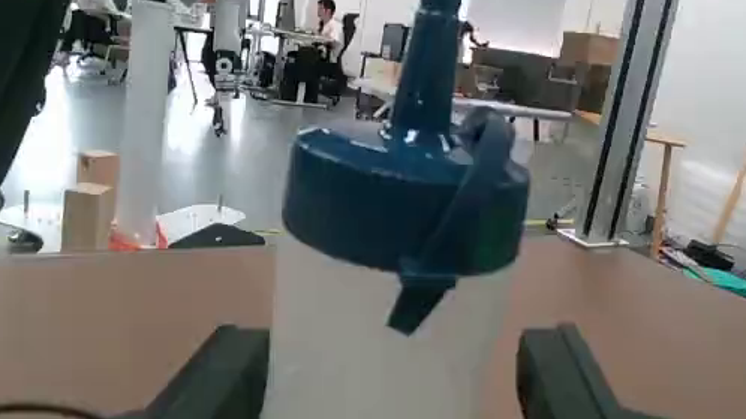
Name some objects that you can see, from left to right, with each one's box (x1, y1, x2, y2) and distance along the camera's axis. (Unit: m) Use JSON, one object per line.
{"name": "cardboard box", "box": [61, 183, 115, 253], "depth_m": 1.582}
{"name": "cardboard box", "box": [76, 151, 120, 189], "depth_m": 1.892}
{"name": "white desk", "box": [261, 27, 330, 106], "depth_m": 6.043}
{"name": "black office chair", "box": [319, 13, 360, 106], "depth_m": 6.302}
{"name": "white desk", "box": [352, 78, 574, 135], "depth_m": 2.376}
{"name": "cardboard box", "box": [364, 58, 401, 85], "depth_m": 2.382}
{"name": "black computer monitor", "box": [379, 24, 410, 61], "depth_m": 2.404}
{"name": "cardboard box", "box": [559, 31, 620, 66], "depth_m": 2.888}
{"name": "wooden stool", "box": [577, 111, 686, 259], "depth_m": 2.410}

